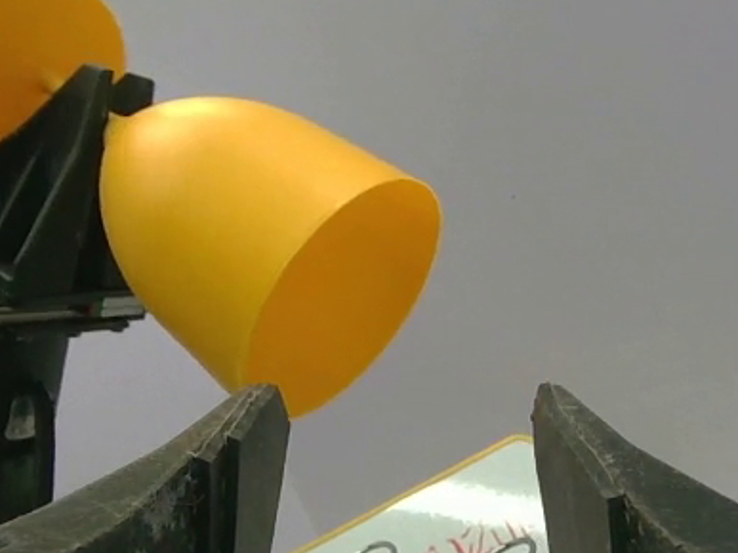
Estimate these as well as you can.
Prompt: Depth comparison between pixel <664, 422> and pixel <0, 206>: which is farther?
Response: pixel <664, 422>

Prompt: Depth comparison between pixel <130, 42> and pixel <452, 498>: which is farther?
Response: pixel <130, 42>

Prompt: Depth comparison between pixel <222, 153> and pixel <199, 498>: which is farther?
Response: pixel <222, 153>

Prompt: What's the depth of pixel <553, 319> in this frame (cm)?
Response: 81.1 cm

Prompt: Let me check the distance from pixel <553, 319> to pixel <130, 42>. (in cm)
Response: 63.9 cm

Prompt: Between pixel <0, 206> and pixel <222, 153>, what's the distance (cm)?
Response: 11.5 cm

